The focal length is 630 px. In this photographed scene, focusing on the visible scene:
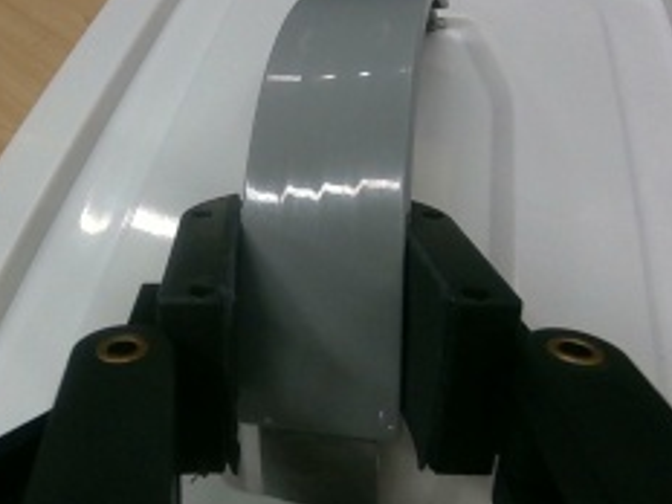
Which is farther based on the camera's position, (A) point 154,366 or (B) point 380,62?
(B) point 380,62

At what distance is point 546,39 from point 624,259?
8.5 centimetres

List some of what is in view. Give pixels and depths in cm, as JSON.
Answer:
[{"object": "grey arched handle", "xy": [331, 210], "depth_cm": 9.3}]

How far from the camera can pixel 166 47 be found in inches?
7.48

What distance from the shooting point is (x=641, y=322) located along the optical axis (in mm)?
128

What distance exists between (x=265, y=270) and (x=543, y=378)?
0.041 meters

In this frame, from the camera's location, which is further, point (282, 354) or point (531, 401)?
point (282, 354)

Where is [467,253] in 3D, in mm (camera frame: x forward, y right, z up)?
(86, 17, 0)

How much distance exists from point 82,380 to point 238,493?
49 mm

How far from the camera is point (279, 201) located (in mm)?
95

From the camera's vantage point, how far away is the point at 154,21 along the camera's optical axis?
0.190 meters

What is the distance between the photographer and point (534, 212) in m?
0.156

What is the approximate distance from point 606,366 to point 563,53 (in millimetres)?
143

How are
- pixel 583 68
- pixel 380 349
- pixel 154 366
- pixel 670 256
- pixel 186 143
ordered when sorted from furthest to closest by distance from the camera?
pixel 583 68, pixel 186 143, pixel 670 256, pixel 380 349, pixel 154 366

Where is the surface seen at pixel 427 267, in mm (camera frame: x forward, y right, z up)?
(83, 11, -2)

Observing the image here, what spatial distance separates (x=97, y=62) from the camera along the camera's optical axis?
0.175 meters

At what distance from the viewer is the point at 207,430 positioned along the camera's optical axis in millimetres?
76

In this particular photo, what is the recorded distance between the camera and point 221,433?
77 millimetres
